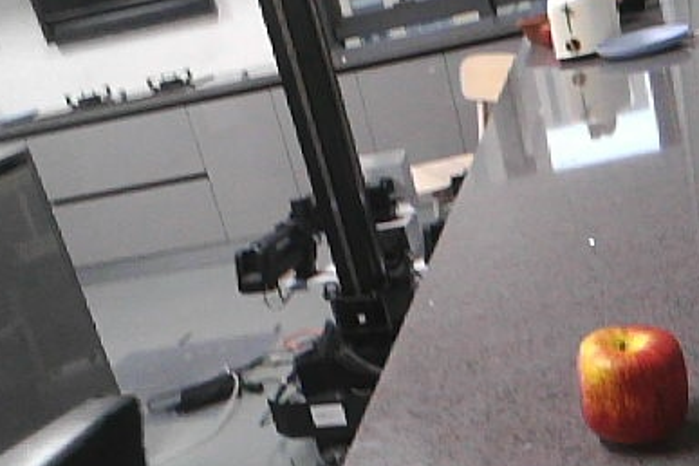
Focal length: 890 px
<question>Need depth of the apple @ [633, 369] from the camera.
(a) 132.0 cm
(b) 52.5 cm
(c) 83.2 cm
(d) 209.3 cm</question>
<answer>b</answer>
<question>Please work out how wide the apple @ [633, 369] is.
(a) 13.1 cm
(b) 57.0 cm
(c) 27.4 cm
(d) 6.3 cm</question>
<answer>d</answer>
